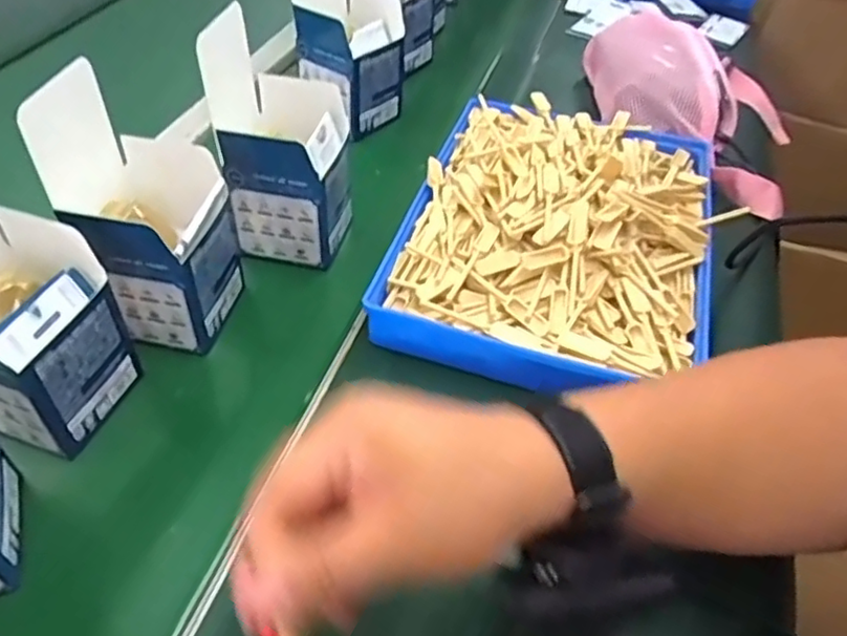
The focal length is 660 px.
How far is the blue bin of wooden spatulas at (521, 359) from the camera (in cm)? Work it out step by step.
Edges: (362, 298), (710, 298)
Real size ≈ 28.1 cm
Size in the image = 710 − 362 = 348 px
Depth = focal length × real size / size in the image = 660 × 28.1 / 348 = 53.3 cm
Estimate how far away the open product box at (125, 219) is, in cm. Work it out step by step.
Edges: (55, 75), (218, 336)
Real size ≈ 21.3 cm
Size in the image = √((218 − 55)² + (336 − 75)²) = 308 px
Depth = focal length × real size / size in the image = 660 × 21.3 / 308 = 45.6 cm
